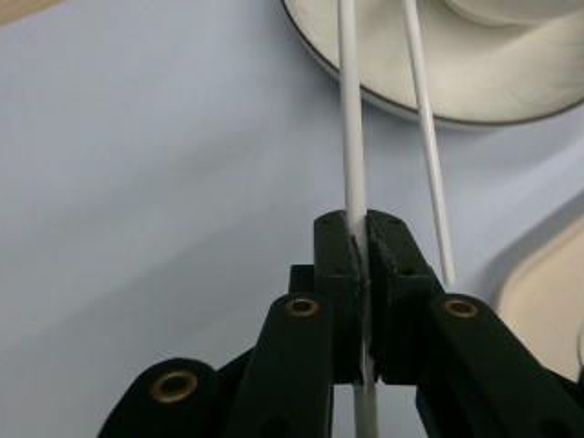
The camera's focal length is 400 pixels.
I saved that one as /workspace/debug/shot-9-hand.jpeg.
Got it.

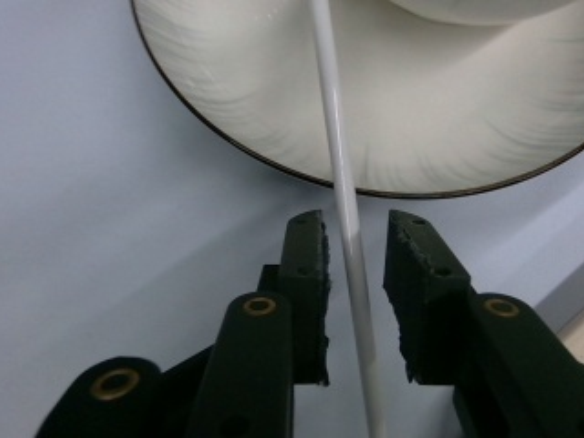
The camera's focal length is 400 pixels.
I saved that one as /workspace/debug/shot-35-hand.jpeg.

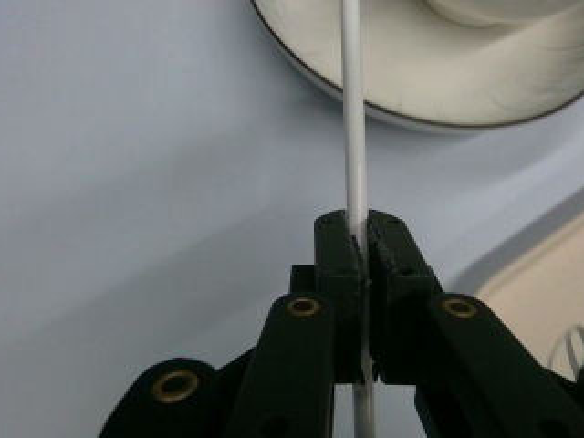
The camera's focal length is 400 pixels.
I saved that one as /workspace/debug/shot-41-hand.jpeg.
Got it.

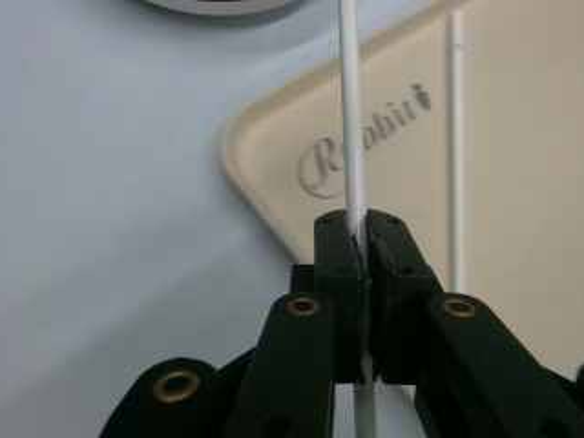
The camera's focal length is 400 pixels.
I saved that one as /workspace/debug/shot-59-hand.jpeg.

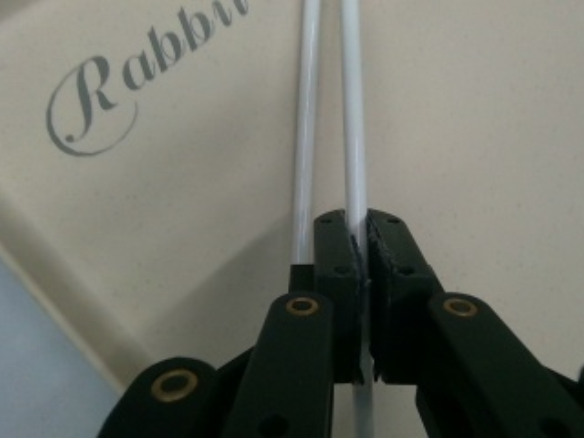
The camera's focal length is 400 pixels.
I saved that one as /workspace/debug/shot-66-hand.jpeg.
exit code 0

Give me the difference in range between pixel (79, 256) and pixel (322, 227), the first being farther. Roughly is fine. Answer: 4 cm.
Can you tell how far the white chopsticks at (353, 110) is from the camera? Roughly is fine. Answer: 11 cm.
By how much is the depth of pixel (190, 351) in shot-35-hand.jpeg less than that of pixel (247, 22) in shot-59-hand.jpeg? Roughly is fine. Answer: 13 cm.
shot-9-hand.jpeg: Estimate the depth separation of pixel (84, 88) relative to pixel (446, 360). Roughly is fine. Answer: 15 cm.
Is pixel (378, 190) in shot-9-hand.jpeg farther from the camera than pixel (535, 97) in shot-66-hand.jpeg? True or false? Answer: True.
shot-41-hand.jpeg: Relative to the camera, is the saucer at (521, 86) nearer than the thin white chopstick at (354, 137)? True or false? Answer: False.
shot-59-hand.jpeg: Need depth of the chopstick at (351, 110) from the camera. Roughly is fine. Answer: 10 cm.
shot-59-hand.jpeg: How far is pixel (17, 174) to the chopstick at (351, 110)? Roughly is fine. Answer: 20 cm.
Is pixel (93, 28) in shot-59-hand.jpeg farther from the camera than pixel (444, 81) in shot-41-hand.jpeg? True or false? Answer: True.
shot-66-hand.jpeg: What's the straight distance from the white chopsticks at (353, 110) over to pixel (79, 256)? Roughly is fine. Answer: 10 cm.
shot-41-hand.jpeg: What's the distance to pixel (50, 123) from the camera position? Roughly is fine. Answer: 19 cm.
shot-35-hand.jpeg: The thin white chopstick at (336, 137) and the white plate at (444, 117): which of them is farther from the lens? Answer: The white plate.
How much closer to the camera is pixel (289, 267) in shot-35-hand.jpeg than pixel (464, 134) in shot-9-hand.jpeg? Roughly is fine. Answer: 12 cm.
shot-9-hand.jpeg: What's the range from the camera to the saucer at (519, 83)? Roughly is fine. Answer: 19 cm.
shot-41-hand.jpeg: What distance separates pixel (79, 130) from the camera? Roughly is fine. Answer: 19 cm.
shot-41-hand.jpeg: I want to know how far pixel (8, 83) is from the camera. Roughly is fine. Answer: 19 cm.
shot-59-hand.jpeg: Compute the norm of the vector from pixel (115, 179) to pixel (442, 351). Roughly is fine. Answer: 20 cm.
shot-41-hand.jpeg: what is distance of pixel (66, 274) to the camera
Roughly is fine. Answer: 17 cm.
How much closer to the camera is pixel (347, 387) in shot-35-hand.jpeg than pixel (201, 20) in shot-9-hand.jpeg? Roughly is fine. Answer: 9 cm.
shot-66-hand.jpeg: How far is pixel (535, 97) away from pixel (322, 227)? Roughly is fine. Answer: 12 cm.
